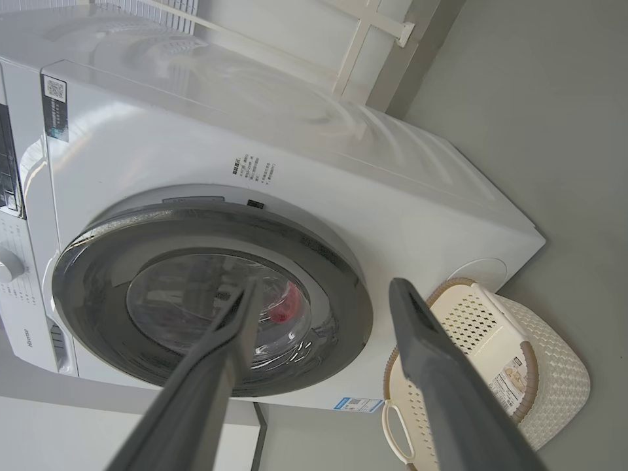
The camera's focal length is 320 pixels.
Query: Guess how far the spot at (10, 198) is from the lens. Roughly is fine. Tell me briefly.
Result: Close to 407mm.
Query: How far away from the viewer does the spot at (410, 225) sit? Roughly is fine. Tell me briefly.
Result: 465mm or so.
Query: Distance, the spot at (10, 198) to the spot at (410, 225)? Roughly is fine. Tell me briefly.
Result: 534mm
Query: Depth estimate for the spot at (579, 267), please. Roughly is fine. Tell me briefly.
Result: Approximately 471mm.
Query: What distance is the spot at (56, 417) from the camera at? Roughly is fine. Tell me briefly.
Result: Estimated at 1576mm.
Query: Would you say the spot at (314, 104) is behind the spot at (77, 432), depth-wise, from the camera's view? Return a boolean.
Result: false
